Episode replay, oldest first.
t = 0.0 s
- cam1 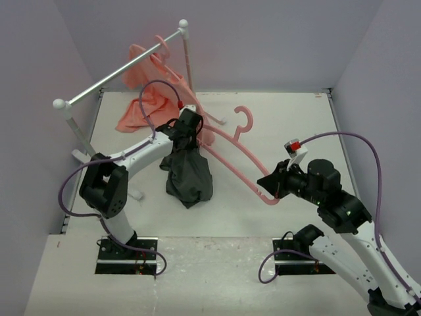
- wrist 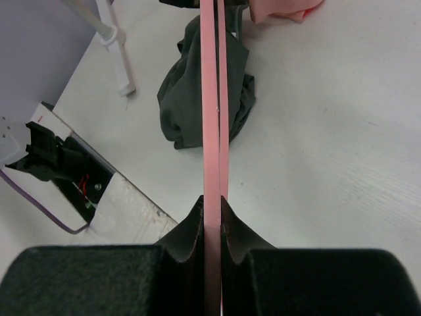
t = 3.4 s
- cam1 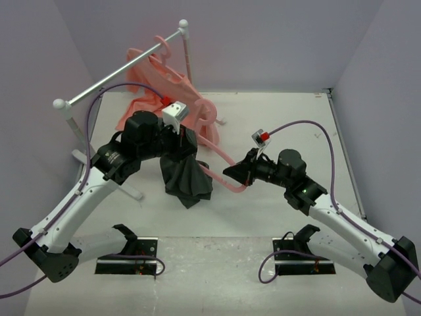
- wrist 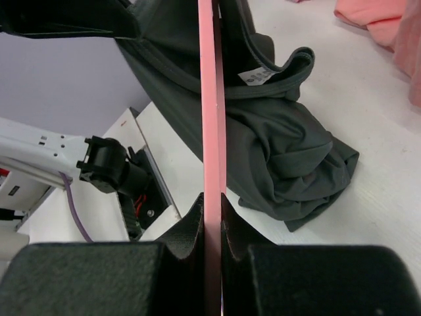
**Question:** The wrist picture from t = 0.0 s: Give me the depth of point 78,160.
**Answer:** 536 millimetres

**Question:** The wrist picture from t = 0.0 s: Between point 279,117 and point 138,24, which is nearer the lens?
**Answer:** point 279,117

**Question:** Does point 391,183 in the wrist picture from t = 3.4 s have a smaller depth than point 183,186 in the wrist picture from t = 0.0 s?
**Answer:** yes

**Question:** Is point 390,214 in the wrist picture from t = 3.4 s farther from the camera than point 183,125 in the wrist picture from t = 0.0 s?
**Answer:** no

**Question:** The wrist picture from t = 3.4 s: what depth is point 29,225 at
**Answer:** 798 millimetres

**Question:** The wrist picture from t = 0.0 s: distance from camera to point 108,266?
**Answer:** 32 millimetres

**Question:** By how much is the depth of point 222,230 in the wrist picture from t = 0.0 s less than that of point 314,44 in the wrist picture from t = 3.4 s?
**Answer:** 369 millimetres

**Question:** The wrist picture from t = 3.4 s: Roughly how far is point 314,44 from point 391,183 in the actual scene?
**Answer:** 288 millimetres

